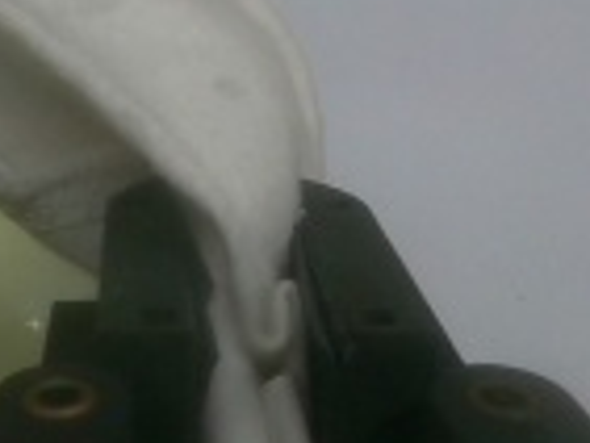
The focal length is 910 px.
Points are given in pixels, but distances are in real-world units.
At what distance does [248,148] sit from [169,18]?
0.020m

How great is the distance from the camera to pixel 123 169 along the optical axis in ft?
0.362

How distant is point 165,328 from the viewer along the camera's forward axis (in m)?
0.079

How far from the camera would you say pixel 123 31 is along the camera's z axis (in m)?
0.104

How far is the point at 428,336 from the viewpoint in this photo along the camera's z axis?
81 mm

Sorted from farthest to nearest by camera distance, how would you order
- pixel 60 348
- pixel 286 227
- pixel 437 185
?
pixel 437 185 > pixel 286 227 > pixel 60 348

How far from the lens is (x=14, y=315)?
0.296 m

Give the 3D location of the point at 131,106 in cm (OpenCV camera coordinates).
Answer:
(-1.8, -1.2, 9.6)

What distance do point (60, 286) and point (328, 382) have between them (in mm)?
239

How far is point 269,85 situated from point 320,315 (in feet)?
0.125

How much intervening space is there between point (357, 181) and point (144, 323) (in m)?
0.288

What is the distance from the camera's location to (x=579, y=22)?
1.413 feet

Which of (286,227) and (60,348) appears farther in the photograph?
(286,227)

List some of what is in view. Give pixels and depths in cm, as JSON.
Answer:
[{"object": "white cloth", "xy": [52, 35], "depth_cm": 9.7}]

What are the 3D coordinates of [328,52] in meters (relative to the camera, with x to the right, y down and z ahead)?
(0.012, -0.070, 0.379)

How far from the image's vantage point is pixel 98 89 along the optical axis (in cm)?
9.6

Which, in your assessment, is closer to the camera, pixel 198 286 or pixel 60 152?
pixel 198 286

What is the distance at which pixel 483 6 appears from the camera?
415 millimetres
